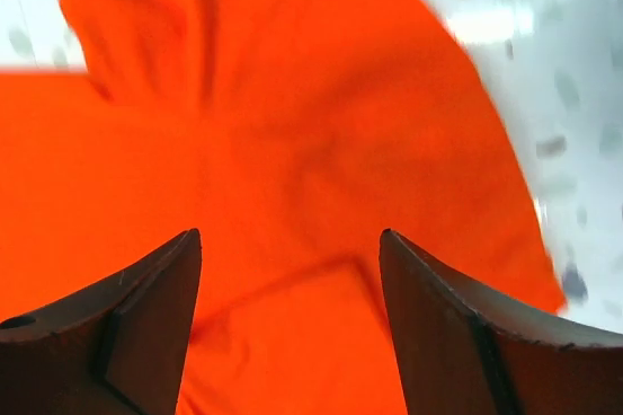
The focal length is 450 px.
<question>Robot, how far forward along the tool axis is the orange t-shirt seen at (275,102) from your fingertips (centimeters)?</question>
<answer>About 11.0 cm, forward only.</answer>
